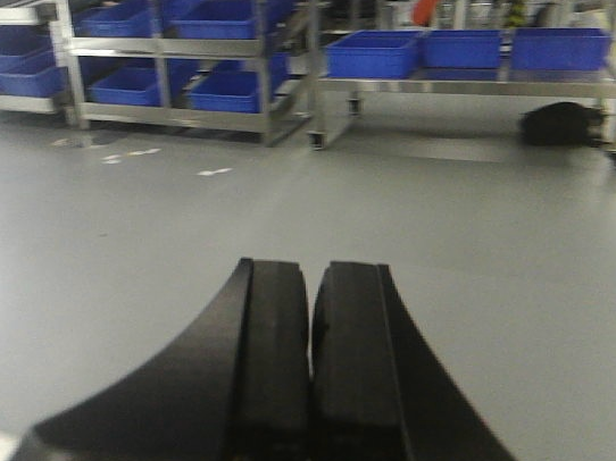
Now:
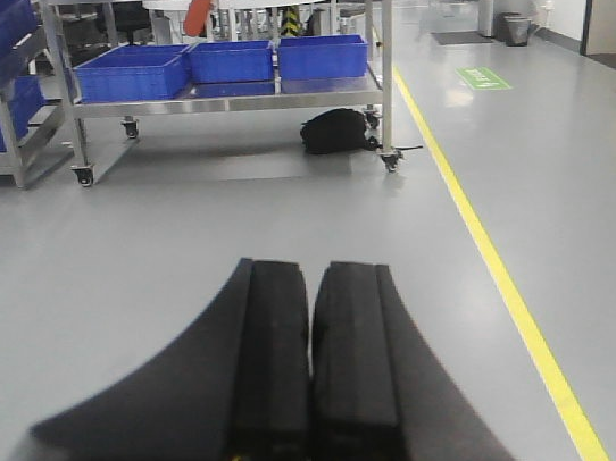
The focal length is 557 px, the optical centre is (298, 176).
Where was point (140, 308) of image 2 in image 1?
[165, 273]
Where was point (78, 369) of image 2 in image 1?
[113, 322]
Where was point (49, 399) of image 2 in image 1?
[89, 345]
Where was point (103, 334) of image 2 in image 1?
[134, 294]
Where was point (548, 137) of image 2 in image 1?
hidden
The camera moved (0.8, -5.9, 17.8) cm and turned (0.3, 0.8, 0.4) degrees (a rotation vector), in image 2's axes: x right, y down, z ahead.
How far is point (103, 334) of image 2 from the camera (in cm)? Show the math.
In image 1: (134, 294)
Lens distortion: small
With the camera's turn undone = (134, 294) rotated by (-0.3, -0.8, -0.4) degrees = (126, 299)
Disparity in y = 299 - 334 = -35 px
Pixels from centre = 299 - 176 = 123 px
Depth = (focal length * move down - pixels from centre * move ahead) / disparity = (557 * (-5.9) - 123 * 17.8) / (-35) = (-3286.3 - 2189.4) / (-35) = -5475.7 / (-35) = 156.4 cm
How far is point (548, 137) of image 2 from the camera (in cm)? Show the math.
In image 1: hidden, so can't triangulate
Depth by eye: about 292.3 cm
